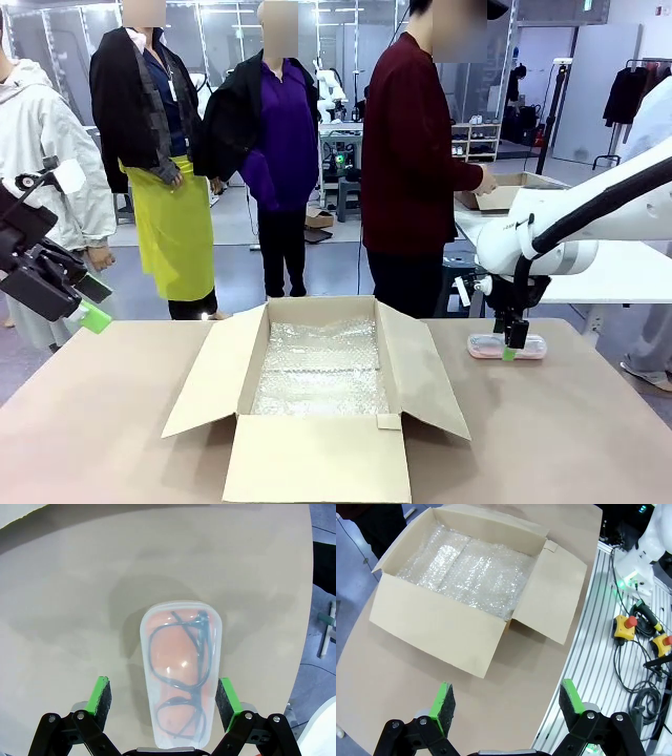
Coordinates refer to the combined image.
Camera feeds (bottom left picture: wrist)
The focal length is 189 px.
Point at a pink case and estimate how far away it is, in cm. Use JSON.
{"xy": [181, 662], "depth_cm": 16.5}
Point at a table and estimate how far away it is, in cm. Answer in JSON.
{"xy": [69, 609], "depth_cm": 14.7}
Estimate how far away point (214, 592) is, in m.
0.15
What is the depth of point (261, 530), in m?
0.13
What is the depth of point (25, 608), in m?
0.14
